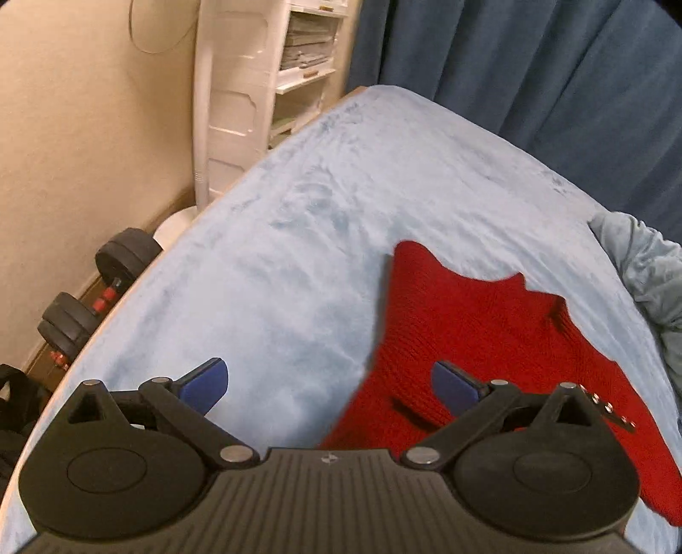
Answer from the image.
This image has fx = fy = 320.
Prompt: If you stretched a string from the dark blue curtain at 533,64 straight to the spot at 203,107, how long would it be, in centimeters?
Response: Looks like 107.6 cm.

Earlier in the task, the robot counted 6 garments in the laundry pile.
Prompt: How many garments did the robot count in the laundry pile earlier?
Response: The robot counted 6 garments in the laundry pile.

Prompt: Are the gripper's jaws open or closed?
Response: Open

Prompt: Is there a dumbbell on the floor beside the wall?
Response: Yes

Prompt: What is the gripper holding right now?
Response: Nothing

